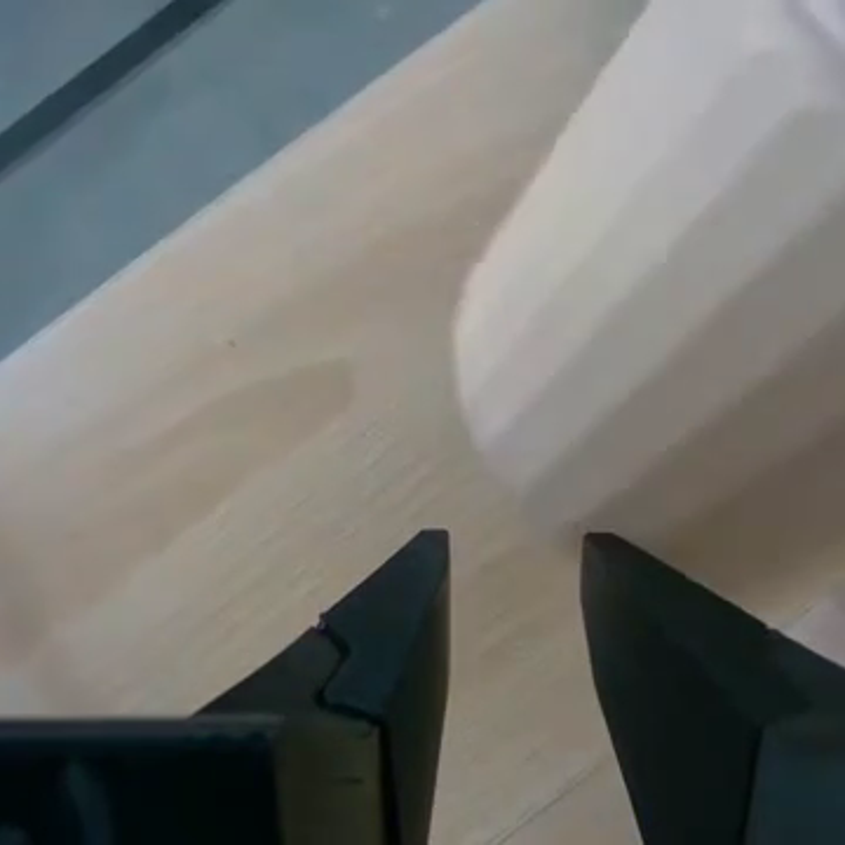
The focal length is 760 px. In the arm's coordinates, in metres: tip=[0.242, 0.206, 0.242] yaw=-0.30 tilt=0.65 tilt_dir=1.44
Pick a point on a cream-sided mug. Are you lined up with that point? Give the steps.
Cream-sided mug: at (818, 282)
Spot straight below the gripper: (534, 605)
Error right in the image ≈ 0.032 m
Error up in the image ≈ 0.022 m
Image right, in the arm's axes = (cos(yaw), sin(yaw)) = (cos(-0.30), sin(-0.30)) = (0.955, -0.296)
Image up, in the arm's axes = (-sin(yaw), cos(yaw)) = (0.296, 0.955)
Move = error right * image right + error up * image up = 0.032 * (0.955, -0.296) + 0.022 * (0.296, 0.955) = (0.037, 0.012) m
Goal = tip + move = (0.242, 0.206) + (0.037, 0.012) = (0.279, 0.218) m
Distance to move = sqrt(0.037^2 + 0.012^2) = 0.039 m
Lined up (within 0.02 m)? 0.039 >= 0.02, so no
